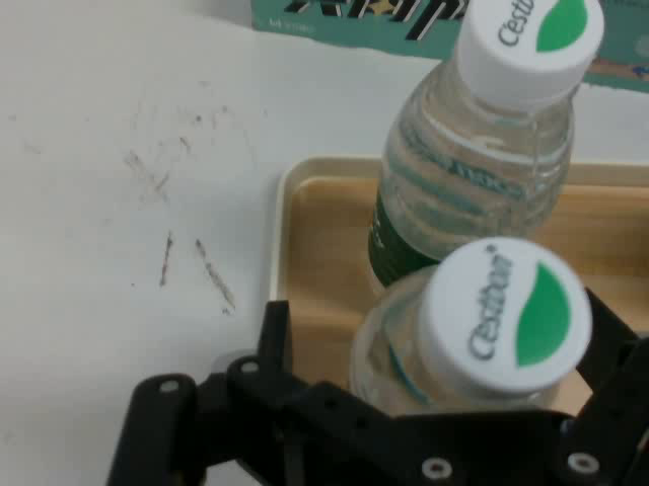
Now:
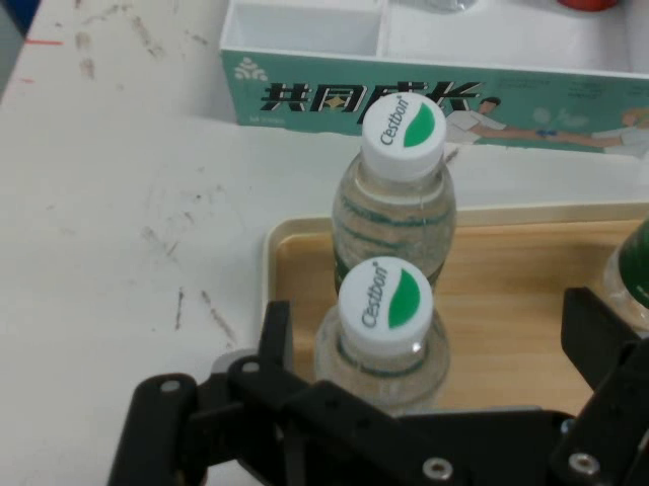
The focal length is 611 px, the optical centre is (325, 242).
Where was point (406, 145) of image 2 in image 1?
[540, 48]
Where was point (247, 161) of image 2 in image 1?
[263, 78]
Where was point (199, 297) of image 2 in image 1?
[192, 246]
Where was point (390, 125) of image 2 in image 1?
[515, 13]
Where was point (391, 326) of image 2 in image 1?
[521, 362]
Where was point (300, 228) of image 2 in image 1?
[325, 169]
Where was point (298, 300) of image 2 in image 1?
[317, 260]
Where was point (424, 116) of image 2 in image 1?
[571, 4]
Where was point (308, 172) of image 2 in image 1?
[339, 98]
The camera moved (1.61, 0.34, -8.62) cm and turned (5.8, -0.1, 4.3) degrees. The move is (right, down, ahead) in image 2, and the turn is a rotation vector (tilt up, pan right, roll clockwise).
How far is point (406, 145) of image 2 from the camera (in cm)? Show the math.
Match in image 1: (540, 48)
Lens distortion: small
With the camera's turn undone = (540, 48) rotated by (-5.8, 0.1, -4.3) degrees = (523, 99)
Disparity in x = 523 - 406 = 117 px
Pixels from centre = 523 - 325 = 198 px
Depth = (focal length × move right - pixels from centre × move ahead) / disparity = (611 × 1.61 - 198 × (-8.62)) / 117 = (983.71 - (-1706.76)) / 117 = 2690.47 / 117 = 23.0 cm
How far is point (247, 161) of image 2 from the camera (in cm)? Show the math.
Match in image 1: (263, 78)
Lens distortion: small
With the camera's turn undone = (263, 78) rotated by (-5.8, 0.1, -4.3) degrees = (256, 148)
Disparity in y = 148 - 161 = -13 px
Pixels from centre = 148 - 242 = -94 px
Depth = (focal length × move down - pixels from centre × move ahead) / disparity = (611 × 0.34 - (-94) × (-8.62)) / (-13) = (207.74 - 810.28) / (-13) = -602.54 / (-13) = 46.3 cm
